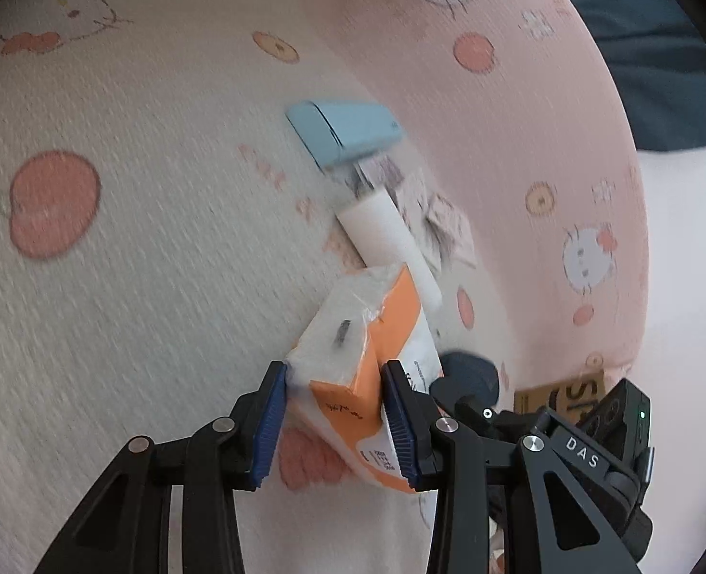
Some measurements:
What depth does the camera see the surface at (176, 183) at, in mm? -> 128 millimeters
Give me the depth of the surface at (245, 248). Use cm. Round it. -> 15 centimeters
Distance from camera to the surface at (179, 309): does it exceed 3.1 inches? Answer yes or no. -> Yes
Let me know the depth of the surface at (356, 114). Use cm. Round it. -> 24 centimeters
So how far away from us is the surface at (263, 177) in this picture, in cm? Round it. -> 18 centimeters
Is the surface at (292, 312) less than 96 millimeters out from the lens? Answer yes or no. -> No
